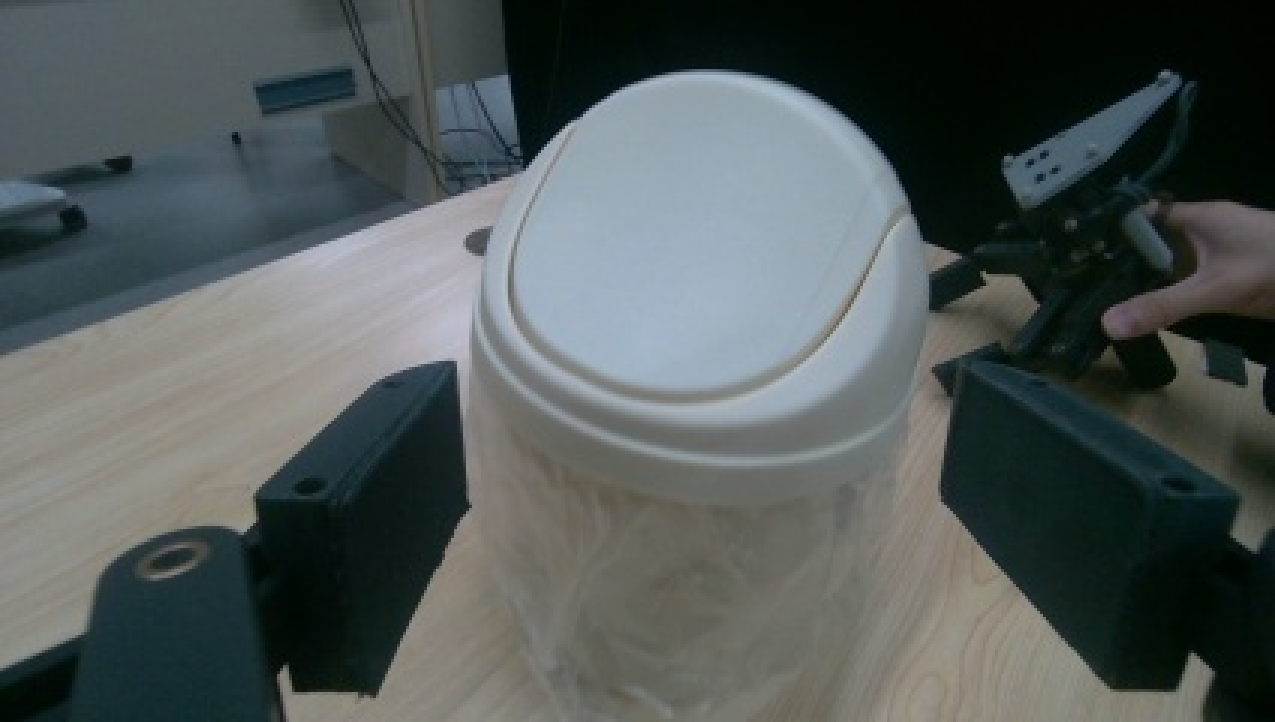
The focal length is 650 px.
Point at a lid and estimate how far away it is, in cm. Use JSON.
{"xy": [702, 314], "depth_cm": 15.6}
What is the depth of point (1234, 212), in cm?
31.8
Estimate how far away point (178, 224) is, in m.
1.629
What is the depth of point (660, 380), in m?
0.150
